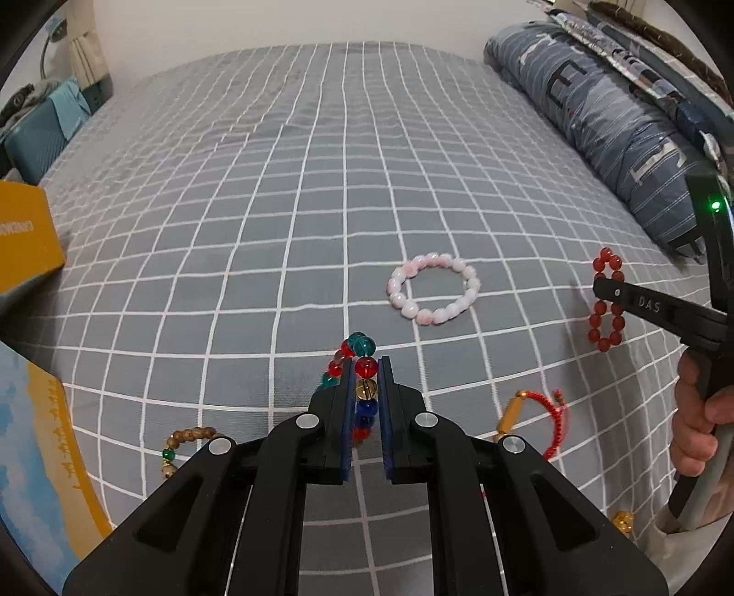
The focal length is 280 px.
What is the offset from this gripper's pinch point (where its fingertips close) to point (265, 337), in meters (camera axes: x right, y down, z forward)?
(-0.069, -0.009, 0.057)

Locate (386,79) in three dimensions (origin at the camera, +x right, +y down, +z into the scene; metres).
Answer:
(0.051, -0.538, 0.526)

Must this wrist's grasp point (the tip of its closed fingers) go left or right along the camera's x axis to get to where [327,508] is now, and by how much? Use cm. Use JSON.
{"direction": "left", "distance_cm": 2.1}

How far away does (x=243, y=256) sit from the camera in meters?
0.23

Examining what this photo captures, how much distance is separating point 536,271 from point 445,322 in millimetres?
126

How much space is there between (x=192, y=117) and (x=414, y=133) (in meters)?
0.46

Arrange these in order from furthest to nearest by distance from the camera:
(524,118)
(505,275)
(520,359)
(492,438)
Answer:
(524,118), (505,275), (520,359), (492,438)

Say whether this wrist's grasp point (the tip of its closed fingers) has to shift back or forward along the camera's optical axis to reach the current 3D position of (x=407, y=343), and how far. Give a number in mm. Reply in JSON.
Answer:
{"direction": "forward", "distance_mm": 63}

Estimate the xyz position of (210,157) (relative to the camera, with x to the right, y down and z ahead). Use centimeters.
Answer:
(-22.4, -20.8, 32.6)

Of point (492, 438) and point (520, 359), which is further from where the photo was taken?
point (520, 359)

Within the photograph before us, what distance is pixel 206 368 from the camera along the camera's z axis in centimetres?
17.0

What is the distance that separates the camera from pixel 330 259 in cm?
23.1

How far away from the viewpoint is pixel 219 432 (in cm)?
14.8

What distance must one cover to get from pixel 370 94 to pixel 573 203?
44.5 cm

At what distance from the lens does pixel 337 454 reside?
0.07 meters

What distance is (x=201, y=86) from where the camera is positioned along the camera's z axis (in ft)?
1.59

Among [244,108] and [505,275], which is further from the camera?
[244,108]

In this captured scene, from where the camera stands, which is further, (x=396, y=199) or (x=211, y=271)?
(x=396, y=199)

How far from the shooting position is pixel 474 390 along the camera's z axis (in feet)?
0.58

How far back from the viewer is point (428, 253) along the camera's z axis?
0.794ft

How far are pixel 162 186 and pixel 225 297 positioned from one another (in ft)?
0.79

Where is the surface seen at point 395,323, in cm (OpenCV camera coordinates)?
(2.2, 1.6, 20.2)

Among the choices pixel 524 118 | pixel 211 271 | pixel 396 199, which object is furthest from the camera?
pixel 524 118

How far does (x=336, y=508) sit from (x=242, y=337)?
13.0 cm

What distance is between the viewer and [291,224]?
0.25 meters

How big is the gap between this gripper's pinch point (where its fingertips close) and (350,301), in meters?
0.09

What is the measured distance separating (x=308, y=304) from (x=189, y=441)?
0.13 metres
